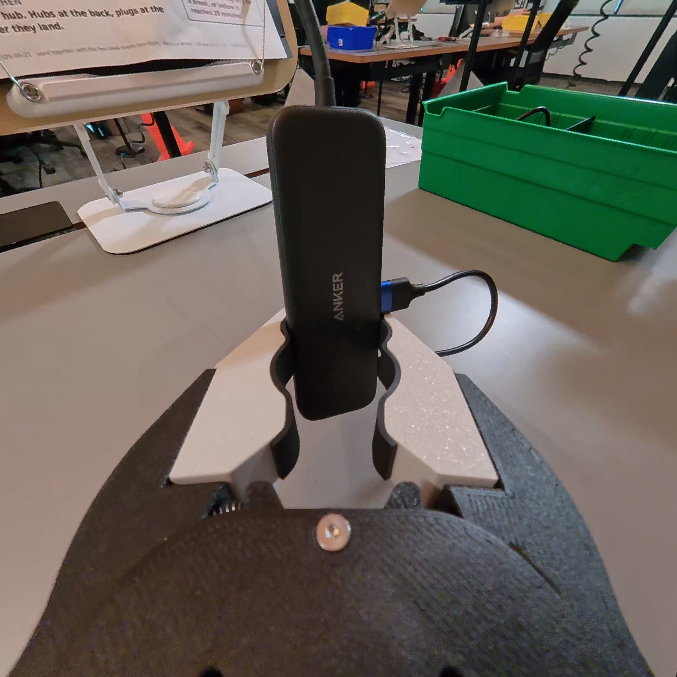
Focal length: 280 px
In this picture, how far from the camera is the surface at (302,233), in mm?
98 mm, roughly.

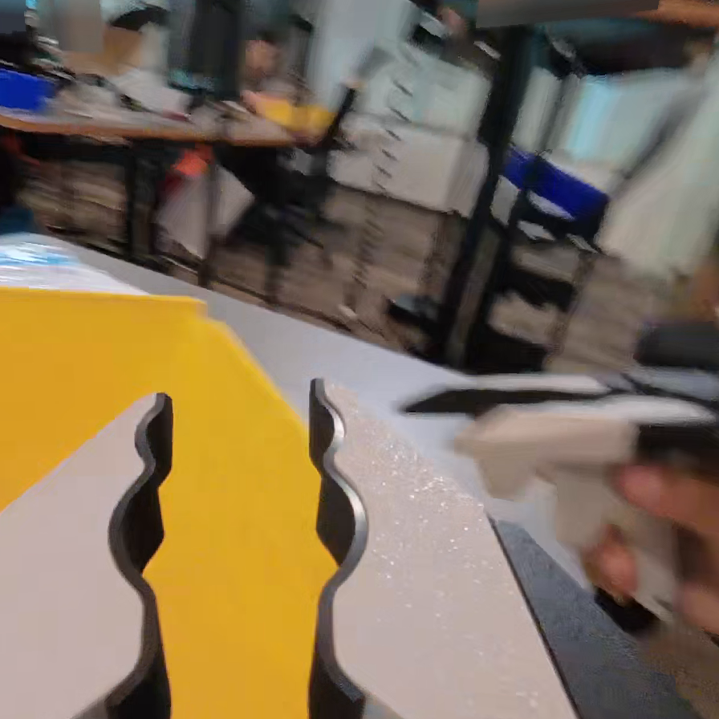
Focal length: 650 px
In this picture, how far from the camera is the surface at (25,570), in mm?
76 mm, roughly.

